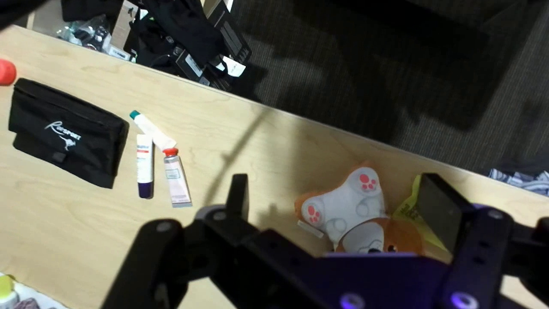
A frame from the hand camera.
Query: Work out how far the black pouch at (66,132) is from the camera's viewpoint. Give it in inches.
Result: From the viewpoint of this photo, the black pouch at (66,132) is 16.8 inches away.
Query: What's the camera depth reading for the spot at pixel (155,201) (inches)?
Result: In this image, the depth of the spot at pixel (155,201) is roughly 17.0 inches.
Query: Please tell me the depth of the spot at pixel (357,71) as seen from the camera. Give it in inches.
Result: The spot at pixel (357,71) sits 42.4 inches from the camera.
Query: Which of the spot at pixel (137,257) or the spot at pixel (68,271) is the shorter distance from the camera?
Result: When the spot at pixel (137,257) and the spot at pixel (68,271) are compared by distance to the camera, the closer is the spot at pixel (137,257).
Query: whats closer to the camera the spot at pixel (528,236) or the spot at pixel (496,163)
Result: Out of the spot at pixel (528,236) and the spot at pixel (496,163), closest to the camera is the spot at pixel (528,236).
Query: Does the spot at pixel (412,190) lie beyond 7 inches of the camera? (Y/N)
Result: Y
Query: How distant is the spot at pixel (137,257) from the black pouch at (66,132) (inches)?
Result: The segment joining the black pouch at (66,132) and the spot at pixel (137,257) has a length of 16.5 inches.
Query: Between the spot at pixel (68,271) and the spot at pixel (412,190), how far is it (inches)?
Result: distance from the spot at pixel (412,190) to the spot at pixel (68,271) is roughly 19.8 inches
